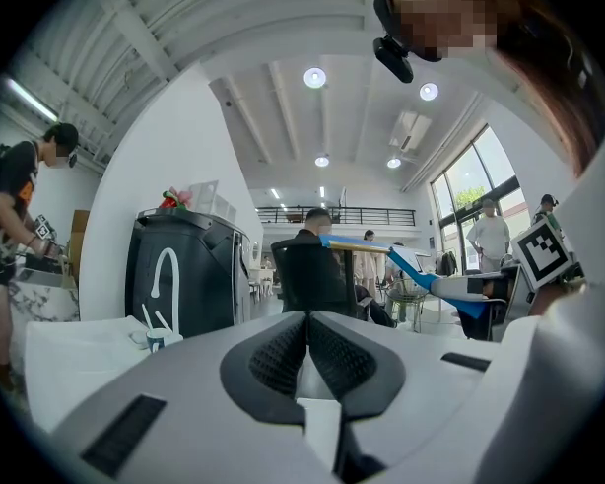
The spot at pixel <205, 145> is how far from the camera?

About 204.0 centimeters from the camera.

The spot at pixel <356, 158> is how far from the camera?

About 655.8 centimeters from the camera.

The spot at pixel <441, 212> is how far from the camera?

About 499.4 centimeters from the camera.

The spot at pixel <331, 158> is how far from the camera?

About 689.8 centimeters from the camera.

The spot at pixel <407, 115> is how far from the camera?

About 348.8 centimeters from the camera.

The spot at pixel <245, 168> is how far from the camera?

About 726.5 centimeters from the camera.

